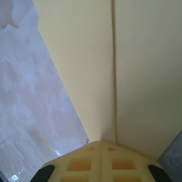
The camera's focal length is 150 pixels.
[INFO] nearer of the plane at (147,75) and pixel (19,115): The plane at (147,75)
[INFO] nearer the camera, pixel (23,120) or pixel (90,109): Pixel (90,109)
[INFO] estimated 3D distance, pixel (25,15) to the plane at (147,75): 9.5cm
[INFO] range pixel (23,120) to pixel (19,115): 0.8cm
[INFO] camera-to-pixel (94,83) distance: 8.0cm
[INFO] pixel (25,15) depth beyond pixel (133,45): 4.6cm
